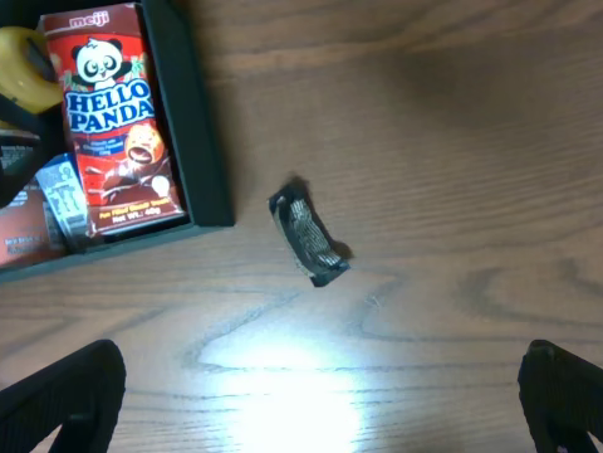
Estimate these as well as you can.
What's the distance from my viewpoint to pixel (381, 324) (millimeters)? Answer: 326 millimeters
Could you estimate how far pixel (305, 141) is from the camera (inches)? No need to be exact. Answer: 13 inches
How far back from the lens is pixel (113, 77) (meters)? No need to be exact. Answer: 0.26 meters
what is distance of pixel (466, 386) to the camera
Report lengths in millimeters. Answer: 317 millimeters
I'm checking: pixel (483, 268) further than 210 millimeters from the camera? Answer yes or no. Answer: yes
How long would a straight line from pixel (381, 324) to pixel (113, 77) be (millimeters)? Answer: 259 millimeters
